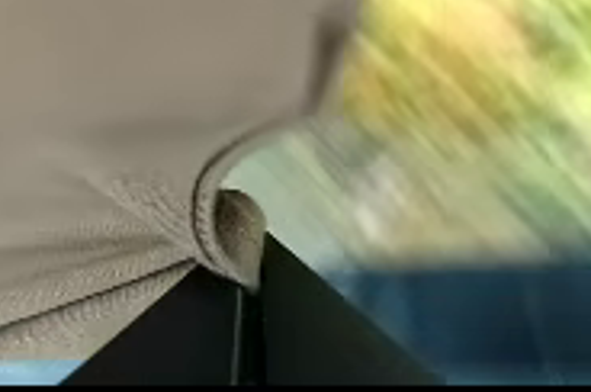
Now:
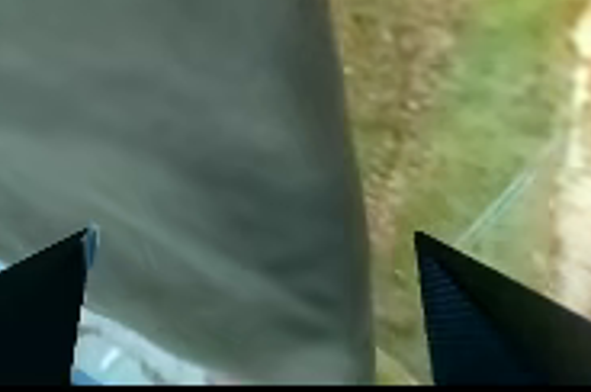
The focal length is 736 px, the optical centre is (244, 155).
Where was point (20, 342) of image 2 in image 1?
on the gripper
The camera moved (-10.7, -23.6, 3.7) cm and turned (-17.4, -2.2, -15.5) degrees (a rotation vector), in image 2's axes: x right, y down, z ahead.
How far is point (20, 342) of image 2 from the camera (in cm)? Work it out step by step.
Same point in image 1: it moves with the camera, so can't triangulate
Estimated depth ~ 14.4 cm
